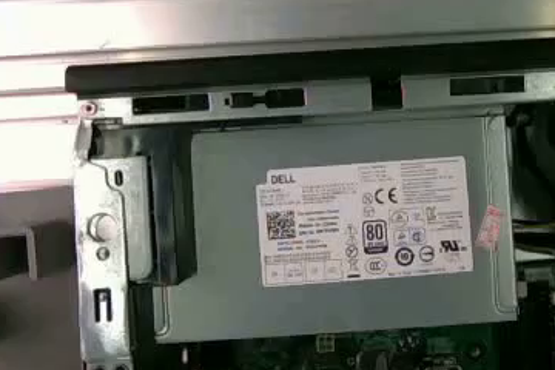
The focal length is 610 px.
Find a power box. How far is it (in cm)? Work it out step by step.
Location: (344, 221)
Endpoints: (196, 234), (507, 214)
Size in the image = √((507 - 196)² + (234 - 214)²) = 312 px
Physical size ≈ 11.4 cm
Distance = focal length · physical size / size in the image = 610 · 11.4 / 312 = 22.3 cm
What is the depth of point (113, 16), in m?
0.381
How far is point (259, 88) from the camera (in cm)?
21.5
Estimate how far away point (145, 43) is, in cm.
38.0
